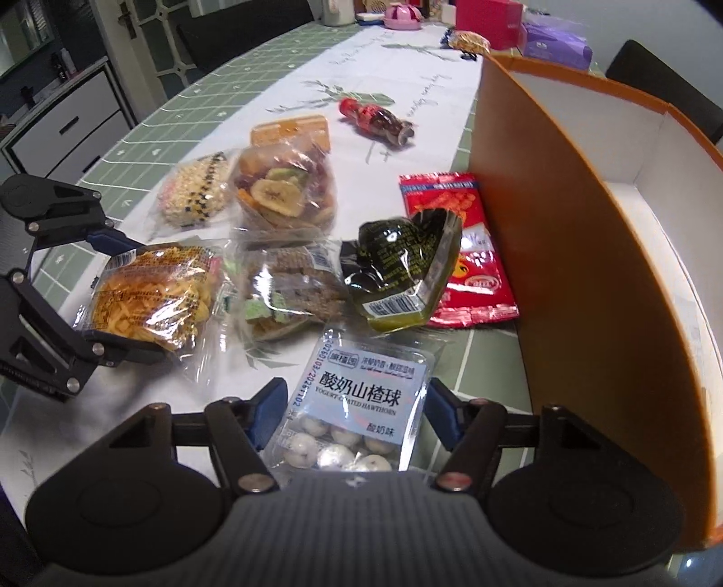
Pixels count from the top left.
Query: what is distance of pixel (x=538, y=165) to the camera
Report lengths in centimeters. Digits only.
Result: 14.8
Query: what is distance of pixel (x=109, y=280) to the camera
Report lengths in centimeters. Digits only.
Result: 18.5
Query: what is distance of pixel (x=232, y=419) to the camera
Report lengths in centimeters. Digits only.
Result: 8.1
